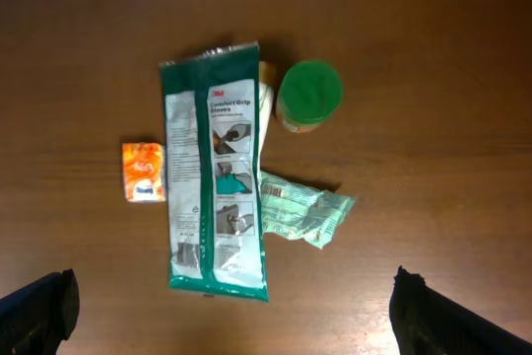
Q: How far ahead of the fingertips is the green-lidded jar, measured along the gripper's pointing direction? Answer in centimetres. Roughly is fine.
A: 28
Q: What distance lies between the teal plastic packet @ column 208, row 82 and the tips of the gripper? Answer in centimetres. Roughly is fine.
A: 34
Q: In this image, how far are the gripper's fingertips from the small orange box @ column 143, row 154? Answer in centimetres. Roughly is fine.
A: 34
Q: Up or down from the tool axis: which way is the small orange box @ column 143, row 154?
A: down
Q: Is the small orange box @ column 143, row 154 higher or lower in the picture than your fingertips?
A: higher
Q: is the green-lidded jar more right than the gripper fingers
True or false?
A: true
